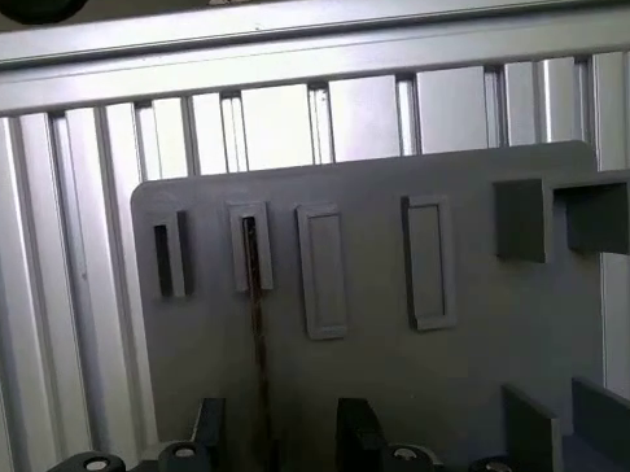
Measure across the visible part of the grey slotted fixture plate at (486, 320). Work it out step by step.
Physical span ≈ 20.4 cm
Edge pixels: (152, 374), (600, 330)
Span in the image = sqrt((600 - 152)^2 + (374 - 330)^2) = 450 px
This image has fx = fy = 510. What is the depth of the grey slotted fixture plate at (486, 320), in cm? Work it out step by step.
Depth = focal length * physical span / span in the image = 510 * 20.4 / 450 = 23.1 cm
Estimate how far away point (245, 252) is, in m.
0.21
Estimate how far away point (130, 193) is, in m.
0.23
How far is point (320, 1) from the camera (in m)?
0.22
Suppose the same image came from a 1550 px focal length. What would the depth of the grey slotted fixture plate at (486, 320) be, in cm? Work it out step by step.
Depth = focal length * physical span / span in the image = 1550 * 20.4 / 450 = 70.3 cm
